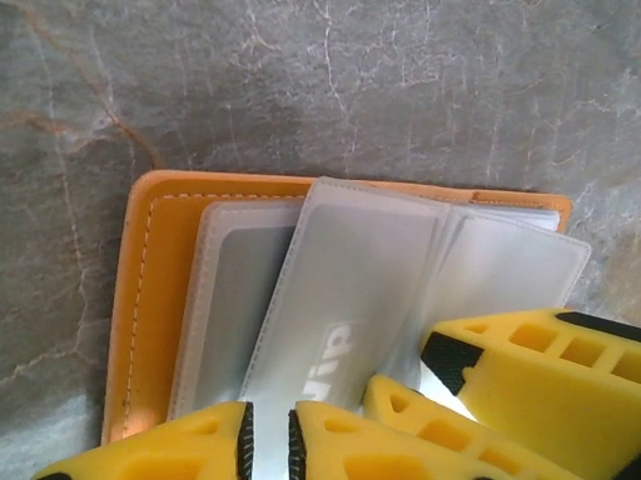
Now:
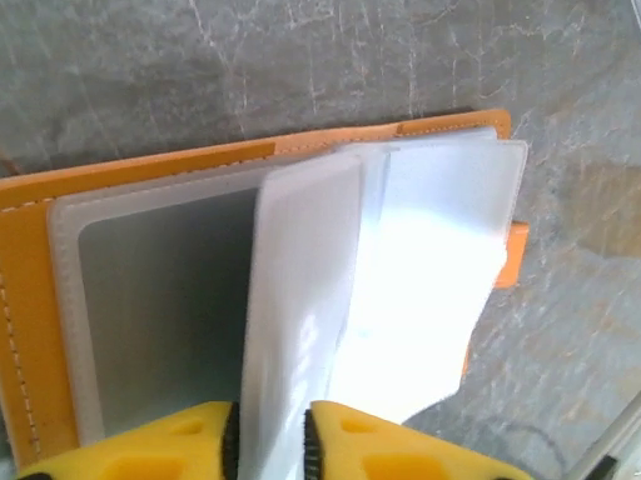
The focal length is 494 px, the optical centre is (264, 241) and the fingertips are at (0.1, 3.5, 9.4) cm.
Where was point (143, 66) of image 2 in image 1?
[279, 108]
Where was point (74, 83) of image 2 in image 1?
[225, 117]
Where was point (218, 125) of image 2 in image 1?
[328, 165]
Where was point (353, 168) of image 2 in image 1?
[430, 219]
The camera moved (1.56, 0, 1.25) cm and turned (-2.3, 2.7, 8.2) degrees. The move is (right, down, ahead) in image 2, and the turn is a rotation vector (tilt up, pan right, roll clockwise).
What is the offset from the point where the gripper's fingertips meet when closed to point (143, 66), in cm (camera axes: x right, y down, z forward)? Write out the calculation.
Same point in image 1: (279, 108)
Lens distortion: small
Without the rotation = (279, 108) rotated by (2.3, -2.7, -8.2) degrees = (235, 87)
Disparity in x = 235 - 143 = 92 px
Pixels from centre = 235 - 264 = -29 px
Depth = (focal length * move right - pixels from centre * move ahead) / disparity = (494 * 1.56 - (-29) * 1.25) / 92 = (770.64 - (-36.25)) / 92 = 806.89 / 92 = 8.8 cm
Right of the camera = (x - centre x) * depth / focal length = (143 - 264) * 8.8 / 494 = -2.2 cm
Down from the camera = (y - centre y) * depth / focal length = (66 - 241) * 8.8 / 494 = -3.1 cm
Offset = (right, down, depth) - fingertips = (-2.2, -3.1, 8.8) - (0.1, 3.5, 9.4) = (-2.3, -6.6, -0.6) cm
Between the fingers? no
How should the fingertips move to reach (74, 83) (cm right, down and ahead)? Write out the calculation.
Same point in image 1: (225, 117)
Lens distortion: small
Without the rotation = (225, 117) rotated by (2.3, -2.7, -8.2) degrees = (182, 104)
Disparity in x = 182 - 74 = 108 px
Pixels from centre = 182 - 264 = -82 px
Depth = (focal length * move right - pixels from centre * move ahead) / disparity = (494 * 1.56 - (-82) * 1.25) / 108 = (770.64 - (-102.5)) / 108 = 873.14 / 108 = 8.1 cm
Right of the camera = (x - centre x) * depth / focal length = (74 - 264) * 8.1 / 494 = -3.1 cm
Down from the camera = (y - centre y) * depth / focal length = (83 - 241) * 8.1 / 494 = -2.6 cm
Offset = (right, down, depth) - fingertips = (-3.1, -2.6, 8.1) - (0.1, 3.5, 9.4) = (-3.2, -6.1, -1.3) cm
Between the fingers? no
